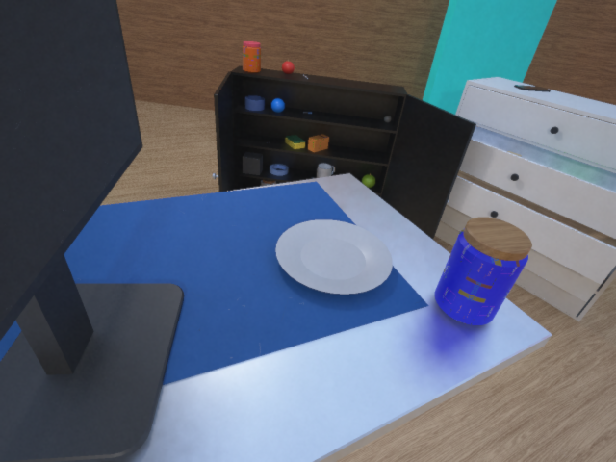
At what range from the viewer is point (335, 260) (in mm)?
569

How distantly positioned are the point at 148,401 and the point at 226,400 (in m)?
0.08

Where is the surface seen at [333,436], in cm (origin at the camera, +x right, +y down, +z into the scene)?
(2.6, 20.6, 34.9)

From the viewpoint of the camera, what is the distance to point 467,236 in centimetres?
44.5

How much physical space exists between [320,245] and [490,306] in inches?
10.60

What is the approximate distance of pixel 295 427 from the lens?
35.2 cm

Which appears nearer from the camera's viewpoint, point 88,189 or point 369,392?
point 88,189

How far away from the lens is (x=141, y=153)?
244.7 cm

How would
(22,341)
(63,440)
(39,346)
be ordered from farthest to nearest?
(22,341) > (39,346) > (63,440)

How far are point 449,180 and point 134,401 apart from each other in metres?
1.40

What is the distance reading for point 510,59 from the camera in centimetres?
231.8

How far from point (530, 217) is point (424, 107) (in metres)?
0.62

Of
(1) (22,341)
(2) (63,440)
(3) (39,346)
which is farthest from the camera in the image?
(1) (22,341)

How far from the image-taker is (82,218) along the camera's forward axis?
357 mm

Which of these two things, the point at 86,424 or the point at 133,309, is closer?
the point at 86,424

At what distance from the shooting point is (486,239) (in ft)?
1.41

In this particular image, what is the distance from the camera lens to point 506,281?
0.44 metres

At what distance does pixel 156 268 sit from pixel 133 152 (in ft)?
0.56

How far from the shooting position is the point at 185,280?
50.4 cm

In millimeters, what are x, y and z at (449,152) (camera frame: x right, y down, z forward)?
(581, -323, 1436)

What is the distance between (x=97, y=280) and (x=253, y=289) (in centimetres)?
21.7

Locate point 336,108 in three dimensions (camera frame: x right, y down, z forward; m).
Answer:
(0.149, -0.645, 1.831)
